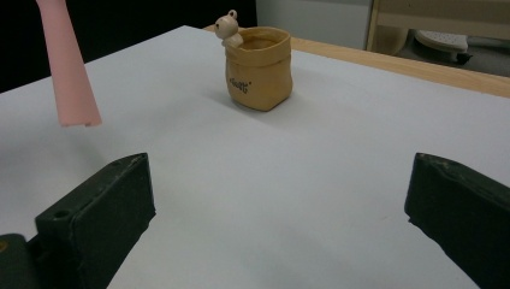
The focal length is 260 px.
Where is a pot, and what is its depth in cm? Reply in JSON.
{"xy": [259, 68], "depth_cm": 28.0}
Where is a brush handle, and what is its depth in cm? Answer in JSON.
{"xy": [66, 66], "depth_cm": 19.5}
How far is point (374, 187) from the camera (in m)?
0.216
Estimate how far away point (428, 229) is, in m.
0.084
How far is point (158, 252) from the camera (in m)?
0.194
